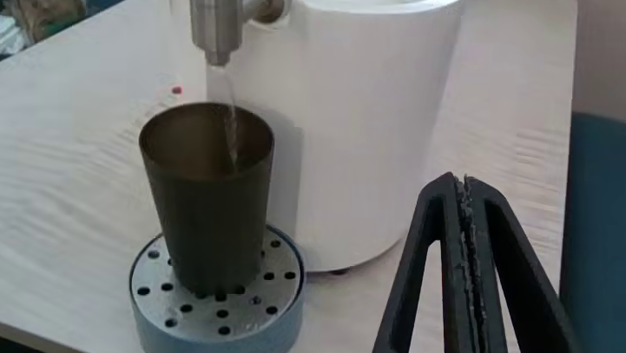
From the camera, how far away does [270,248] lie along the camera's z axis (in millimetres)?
437

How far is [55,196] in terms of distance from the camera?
0.535 metres

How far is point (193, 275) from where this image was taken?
0.390 m

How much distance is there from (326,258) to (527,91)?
0.453 metres

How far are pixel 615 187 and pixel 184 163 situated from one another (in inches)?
39.18

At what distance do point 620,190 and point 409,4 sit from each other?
94.1 cm

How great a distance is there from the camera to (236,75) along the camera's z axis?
37.8 centimetres

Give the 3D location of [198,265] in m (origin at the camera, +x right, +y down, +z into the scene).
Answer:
(-0.073, 0.059, 0.381)

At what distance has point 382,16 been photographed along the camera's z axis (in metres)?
0.335

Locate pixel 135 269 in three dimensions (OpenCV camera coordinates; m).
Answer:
(-0.122, 0.066, 0.413)

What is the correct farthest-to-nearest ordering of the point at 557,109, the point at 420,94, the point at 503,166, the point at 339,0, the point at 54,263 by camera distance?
1. the point at 557,109
2. the point at 503,166
3. the point at 54,263
4. the point at 420,94
5. the point at 339,0

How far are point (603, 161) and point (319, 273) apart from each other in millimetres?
935

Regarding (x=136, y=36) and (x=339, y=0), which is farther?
(x=136, y=36)

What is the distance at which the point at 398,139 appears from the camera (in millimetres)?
404

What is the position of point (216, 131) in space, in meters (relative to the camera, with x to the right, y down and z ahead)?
(-0.061, -0.029, 0.390)

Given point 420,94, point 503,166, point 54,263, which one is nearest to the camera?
point 420,94

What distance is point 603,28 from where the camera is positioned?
46.15 inches

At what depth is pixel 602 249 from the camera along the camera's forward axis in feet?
3.081

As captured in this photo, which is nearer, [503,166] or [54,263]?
[54,263]

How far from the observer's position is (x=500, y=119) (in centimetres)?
69.1

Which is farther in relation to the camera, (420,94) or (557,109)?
(557,109)

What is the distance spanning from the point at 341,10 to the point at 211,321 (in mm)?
215

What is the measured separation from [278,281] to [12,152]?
31.9 cm
